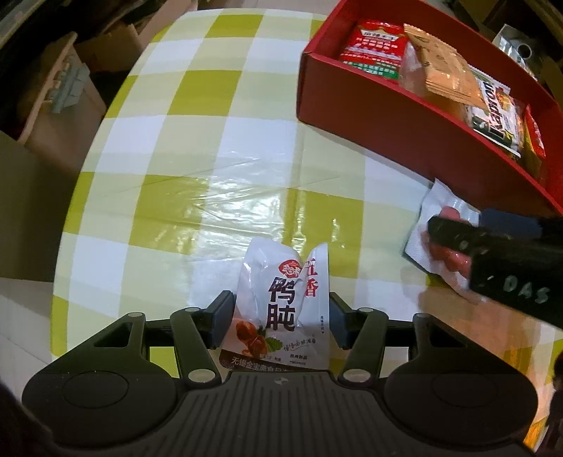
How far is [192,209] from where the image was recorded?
0.173 metres

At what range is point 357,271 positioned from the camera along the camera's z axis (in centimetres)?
16.8

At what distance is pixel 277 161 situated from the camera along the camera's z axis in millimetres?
180

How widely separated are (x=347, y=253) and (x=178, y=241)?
113mm

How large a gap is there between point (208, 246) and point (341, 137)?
125 mm

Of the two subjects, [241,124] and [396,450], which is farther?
[241,124]

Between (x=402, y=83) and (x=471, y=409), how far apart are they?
0.188m

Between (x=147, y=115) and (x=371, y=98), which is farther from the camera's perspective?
(x=147, y=115)

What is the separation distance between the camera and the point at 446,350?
0.062 metres

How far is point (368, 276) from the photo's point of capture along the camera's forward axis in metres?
0.168

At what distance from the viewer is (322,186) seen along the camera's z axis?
0.178 m

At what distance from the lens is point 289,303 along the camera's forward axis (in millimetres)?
142

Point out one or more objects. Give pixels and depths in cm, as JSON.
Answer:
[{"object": "sausage pack", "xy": [436, 207], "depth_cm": 17.0}, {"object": "yellow-and-white checked tablecloth", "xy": [197, 148], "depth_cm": 18.2}]

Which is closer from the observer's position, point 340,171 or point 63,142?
point 340,171

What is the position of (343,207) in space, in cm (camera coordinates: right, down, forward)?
(4.3, -2.0, 17.6)

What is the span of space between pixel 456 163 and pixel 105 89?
0.519 m

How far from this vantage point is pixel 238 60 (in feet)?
0.656

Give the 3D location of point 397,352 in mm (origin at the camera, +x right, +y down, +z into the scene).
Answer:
(80, 79, 156)
